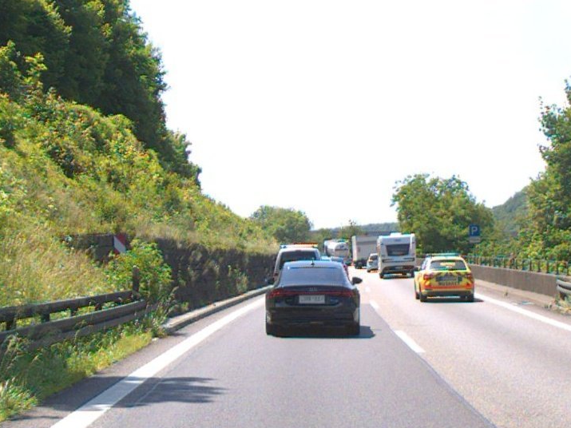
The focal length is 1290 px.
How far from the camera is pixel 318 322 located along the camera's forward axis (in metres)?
24.3

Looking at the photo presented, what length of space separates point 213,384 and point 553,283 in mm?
27320

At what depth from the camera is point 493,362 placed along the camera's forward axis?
18.6m

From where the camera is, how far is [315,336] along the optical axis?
24442 millimetres

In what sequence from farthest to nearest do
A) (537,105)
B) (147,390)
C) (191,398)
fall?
(537,105), (147,390), (191,398)

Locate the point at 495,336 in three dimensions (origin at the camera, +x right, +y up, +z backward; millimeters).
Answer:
(3950, -2208, -24272)

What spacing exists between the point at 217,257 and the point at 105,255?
1897cm

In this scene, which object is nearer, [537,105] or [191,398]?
[191,398]

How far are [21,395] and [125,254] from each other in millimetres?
14824

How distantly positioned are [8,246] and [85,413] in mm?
7951

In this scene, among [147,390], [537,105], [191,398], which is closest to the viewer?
[191,398]

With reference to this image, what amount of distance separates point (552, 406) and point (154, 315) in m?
12.7

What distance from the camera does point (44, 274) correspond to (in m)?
20.5

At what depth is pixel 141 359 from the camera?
19.3 metres

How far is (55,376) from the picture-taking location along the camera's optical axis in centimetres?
1506

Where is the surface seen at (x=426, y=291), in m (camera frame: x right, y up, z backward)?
(4.60, -2.42, -42.29)

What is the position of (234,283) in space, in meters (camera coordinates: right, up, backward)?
(-1.89, -2.44, -47.45)

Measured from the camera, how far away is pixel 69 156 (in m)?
36.0

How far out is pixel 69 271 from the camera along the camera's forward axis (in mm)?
24605

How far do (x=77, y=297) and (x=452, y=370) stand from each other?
8.42m

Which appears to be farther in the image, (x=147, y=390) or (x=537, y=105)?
(x=537, y=105)

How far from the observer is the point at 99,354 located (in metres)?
18.9
